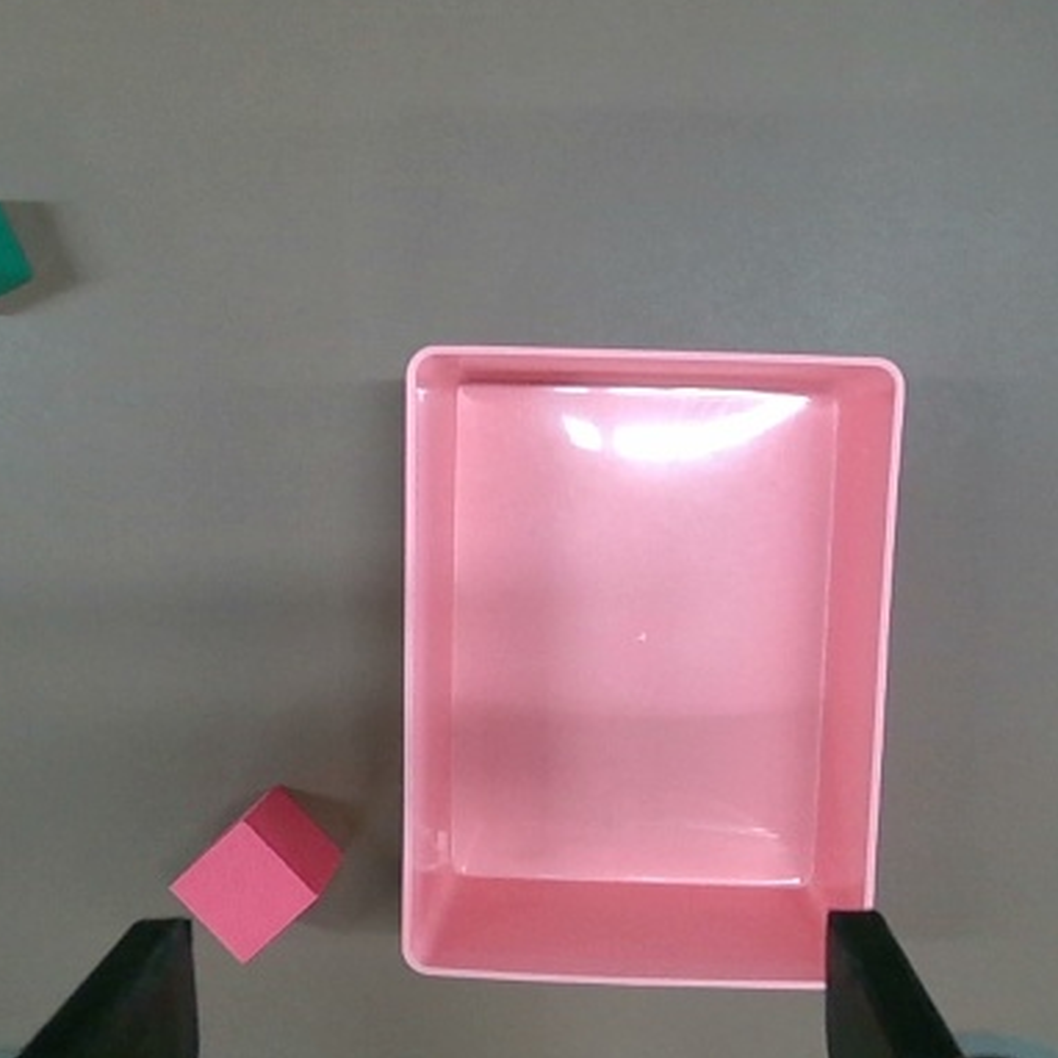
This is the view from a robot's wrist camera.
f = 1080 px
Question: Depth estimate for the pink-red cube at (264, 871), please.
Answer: 0.589 meters

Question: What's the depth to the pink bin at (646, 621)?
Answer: 0.629 meters

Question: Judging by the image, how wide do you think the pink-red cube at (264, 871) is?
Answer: 0.081 meters

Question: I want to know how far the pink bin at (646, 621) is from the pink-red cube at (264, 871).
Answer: 0.255 meters

